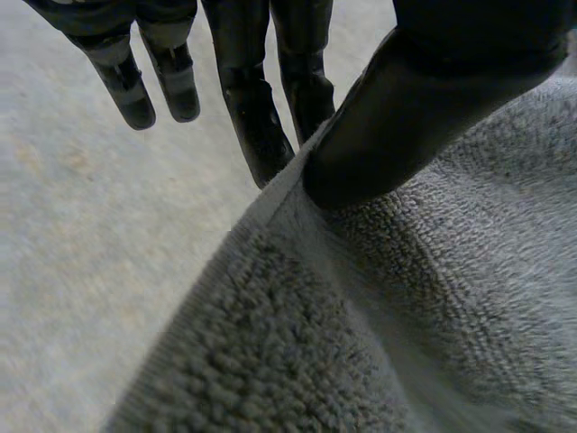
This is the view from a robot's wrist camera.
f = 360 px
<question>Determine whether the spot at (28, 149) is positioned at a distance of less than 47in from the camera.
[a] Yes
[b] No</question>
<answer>[a] Yes</answer>
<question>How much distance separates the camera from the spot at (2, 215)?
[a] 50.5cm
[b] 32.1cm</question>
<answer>[a] 50.5cm</answer>
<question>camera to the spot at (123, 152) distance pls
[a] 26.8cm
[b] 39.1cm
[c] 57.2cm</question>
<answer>[c] 57.2cm</answer>
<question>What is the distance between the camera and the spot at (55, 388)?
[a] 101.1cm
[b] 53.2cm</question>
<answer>[b] 53.2cm</answer>
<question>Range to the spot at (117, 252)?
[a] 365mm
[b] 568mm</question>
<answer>[b] 568mm</answer>
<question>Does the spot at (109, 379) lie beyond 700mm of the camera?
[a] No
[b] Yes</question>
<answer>[a] No</answer>
